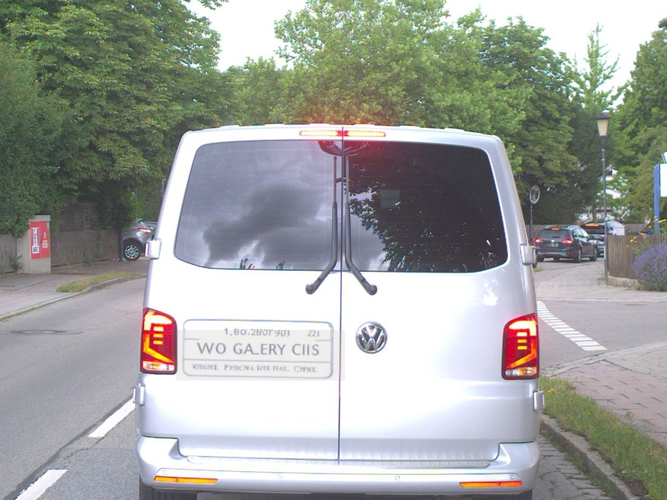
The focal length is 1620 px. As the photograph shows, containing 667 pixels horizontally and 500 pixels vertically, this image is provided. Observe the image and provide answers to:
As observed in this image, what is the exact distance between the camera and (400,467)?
695cm

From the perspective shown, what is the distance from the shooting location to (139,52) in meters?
46.4

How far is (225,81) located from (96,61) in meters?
4.20

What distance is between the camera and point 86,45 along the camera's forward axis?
4460 cm

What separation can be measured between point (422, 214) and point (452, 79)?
7253 centimetres

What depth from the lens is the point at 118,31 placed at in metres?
44.8

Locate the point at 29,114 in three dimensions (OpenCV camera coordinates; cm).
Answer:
(-708, -314, 3775)

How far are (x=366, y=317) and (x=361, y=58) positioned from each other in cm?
7100

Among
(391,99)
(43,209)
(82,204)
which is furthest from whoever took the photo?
(391,99)

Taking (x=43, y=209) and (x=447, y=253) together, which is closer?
(x=447, y=253)

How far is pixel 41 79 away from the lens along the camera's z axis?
3987cm

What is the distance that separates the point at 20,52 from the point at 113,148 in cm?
1069

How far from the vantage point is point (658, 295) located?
103ft

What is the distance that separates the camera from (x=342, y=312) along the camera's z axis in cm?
697

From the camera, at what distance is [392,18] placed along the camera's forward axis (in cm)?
7860

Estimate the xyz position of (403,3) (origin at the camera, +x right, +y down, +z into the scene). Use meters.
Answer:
(3.40, -11.91, 79.05)

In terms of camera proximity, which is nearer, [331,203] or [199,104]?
[331,203]

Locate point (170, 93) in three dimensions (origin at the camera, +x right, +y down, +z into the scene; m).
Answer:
(-4.63, -4.41, 46.04)

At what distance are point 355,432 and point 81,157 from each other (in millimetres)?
38760

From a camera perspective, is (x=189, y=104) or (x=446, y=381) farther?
(x=189, y=104)

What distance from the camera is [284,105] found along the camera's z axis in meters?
79.9

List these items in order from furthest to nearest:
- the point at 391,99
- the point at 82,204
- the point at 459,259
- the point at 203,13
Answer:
1. the point at 391,99
2. the point at 203,13
3. the point at 82,204
4. the point at 459,259

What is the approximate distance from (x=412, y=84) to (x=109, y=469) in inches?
2667
